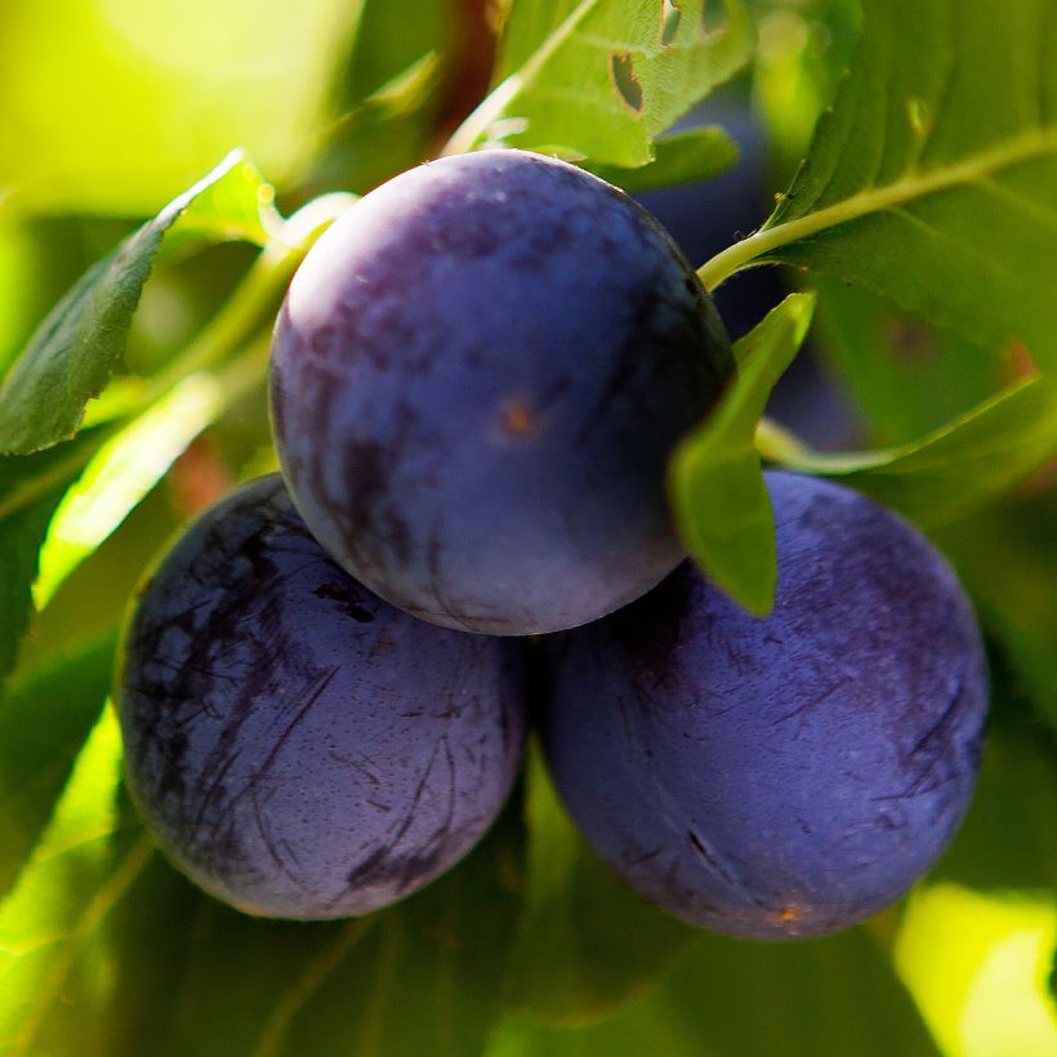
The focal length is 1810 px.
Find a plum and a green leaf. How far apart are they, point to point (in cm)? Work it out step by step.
Plum: at (495, 391), depth ≈ 13.9 cm
Green leaf: at (734, 467), depth ≈ 13.4 cm
Difference in the image plane ≈ 1.9 cm
Depth difference = 13.9 − 13.4 = 0.5 cm
Straight-line distance = √(difference in the image plane² + depth difference²) = √(1.9² + 0.5²) = 2.0 cm
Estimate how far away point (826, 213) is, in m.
0.164
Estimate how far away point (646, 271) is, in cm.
14.7
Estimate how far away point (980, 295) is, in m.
0.157
